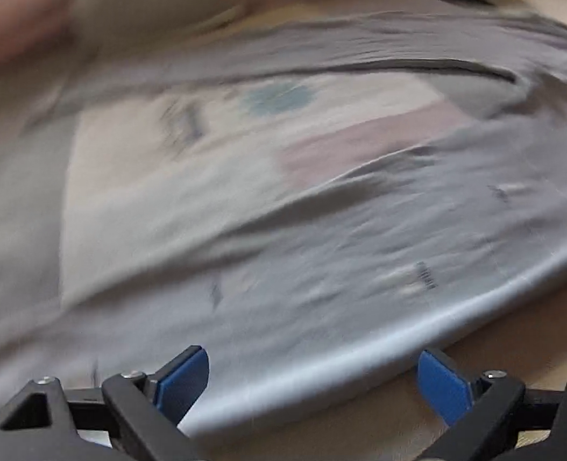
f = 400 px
Looking through the camera, the spot at pixel <383, 404> is about 17.0 centimetres away.
Given the spot at pixel <548, 129> and the spot at pixel <121, 83>, the farther one from the lens is the spot at pixel <121, 83>.
The scene depth at the spot at pixel <114, 400> is 8.3 centimetres.
Looking through the camera, the spot at pixel <257, 1> is about 61.4 centimetres away.
The segment joining the spot at pixel <548, 129> and the spot at pixel <375, 437> has a length of 29.6 centimetres.
A straight line from the spot at pixel <121, 83> to the spot at pixel <383, 404> would be 45.5 centimetres long.
